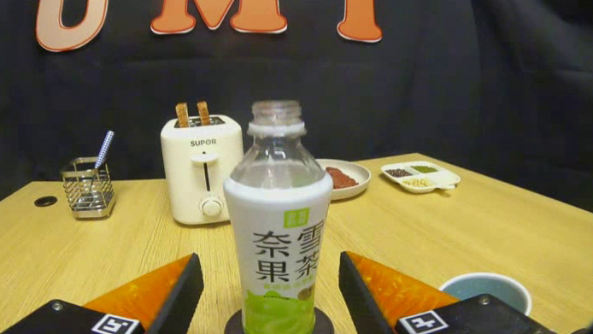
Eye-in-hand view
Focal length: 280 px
What margin of depth does the surface at [437, 23] have over the surface at [131, 11]? In centimeters, please. Tell me briefly.
Answer: Depth difference is 27.8 centimetres.
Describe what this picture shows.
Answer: A gripper's two orange-and-black fingers are on either side of an uncapped bottle on a wooden table, with a toaster, a wire basket and some dishes around it and a dark backdrop behind.
need distance the bottle at [278, 225] to the surface at [325, 76]
In centimeters, please. Tell me briefly.
Answer: Close to 62.2 centimetres.
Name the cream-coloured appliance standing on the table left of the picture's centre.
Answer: It is a toaster.
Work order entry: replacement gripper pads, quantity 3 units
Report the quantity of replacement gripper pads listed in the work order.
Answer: The work order lists 3 units of replacement gripper pads.
Camera-to-bottle at [278, 225] range? In centimeters, please. Tell me briefly.
Answer: It's about 12.2 centimetres away.
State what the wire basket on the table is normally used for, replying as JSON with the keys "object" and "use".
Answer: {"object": "wire basket", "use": "holding or storing small items"}
